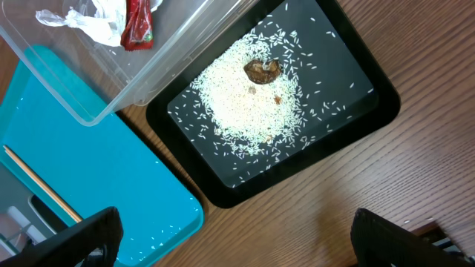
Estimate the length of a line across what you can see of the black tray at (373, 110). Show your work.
Real size ≈ 28.4 cm
Opposite edges: (178, 159), (359, 38)
Size in the image = sqrt((359 - 178)^2 + (159 - 38)^2) = 218 px
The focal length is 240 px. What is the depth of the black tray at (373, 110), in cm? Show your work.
Distance = focal length * real size / size in the image = 240 * 28.4 / 218 = 31.3 cm
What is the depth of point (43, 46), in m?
0.379
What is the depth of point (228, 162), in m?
0.367
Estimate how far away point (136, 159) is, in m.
0.414
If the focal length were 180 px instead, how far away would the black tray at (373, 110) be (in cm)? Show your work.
Distance = focal length * real size / size in the image = 180 * 28.4 / 218 = 23.4 cm
